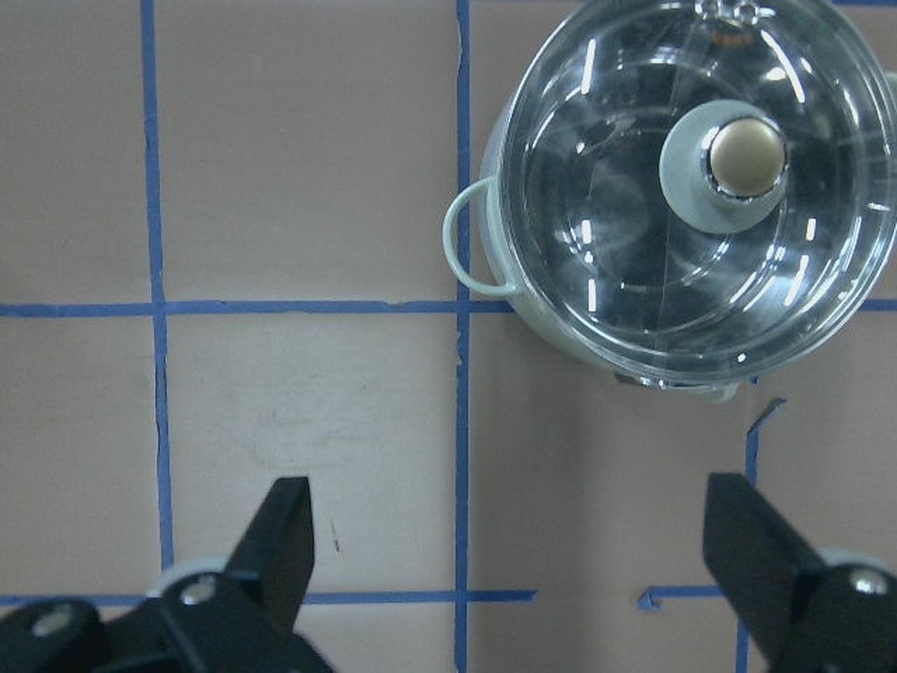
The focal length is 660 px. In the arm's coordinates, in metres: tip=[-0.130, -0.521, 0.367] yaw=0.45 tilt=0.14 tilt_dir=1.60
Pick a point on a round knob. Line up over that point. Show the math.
Round knob: at (746, 147)
Going straight down, the gripper lands at: (460, 347)
Gap right in the image ≈ 0.137 m
Gap up in the image ≈ 0.115 m
Image right, in the arm's axes = (cos(yaw), sin(yaw)) = (cos(0.45), sin(0.45)) = (0.900, 0.435)
Image up, in the arm's axes = (-sin(yaw), cos(yaw)) = (-0.435, 0.900)
Move = gap right * image right + gap up * image up = 0.137 * (0.900, 0.435) + 0.115 * (-0.435, 0.900) = (0.073, 0.163) m
Goal = tip + move = (-0.130, -0.521) + (0.073, 0.163) = (-0.057, -0.358) m
Length of the move = sqrt(0.073^2 + 0.163^2) = 0.179 m
Lined up before the move (within 0.02 m)? 0.179 >= 0.02, so no
